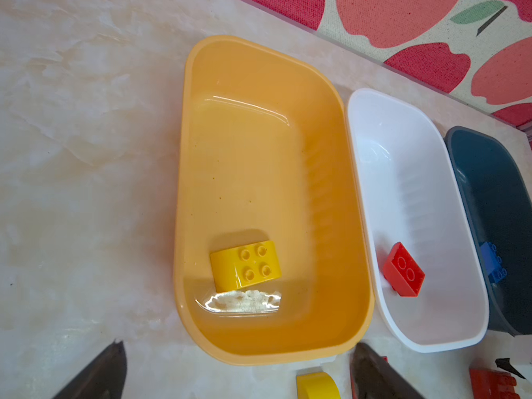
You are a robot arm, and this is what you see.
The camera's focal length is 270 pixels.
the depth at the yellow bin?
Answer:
11.2 in
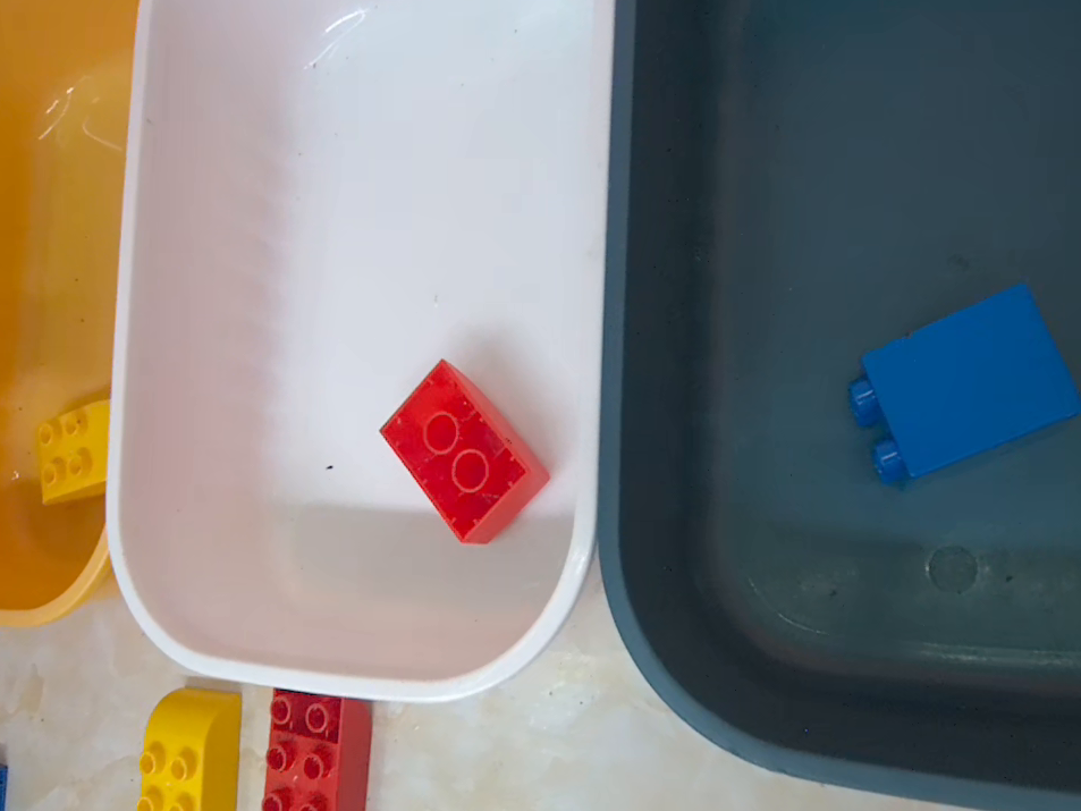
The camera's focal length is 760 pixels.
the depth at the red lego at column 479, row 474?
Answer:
9.6 in
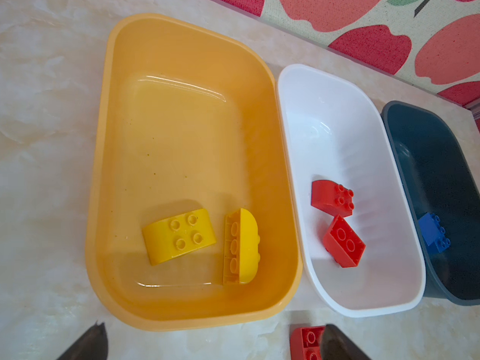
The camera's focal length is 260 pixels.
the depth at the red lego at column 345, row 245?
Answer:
11.3 in
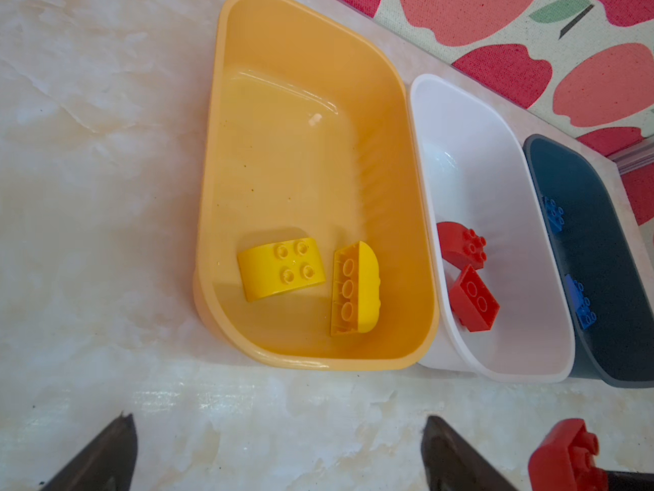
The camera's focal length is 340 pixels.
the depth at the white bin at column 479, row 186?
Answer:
14.9 in
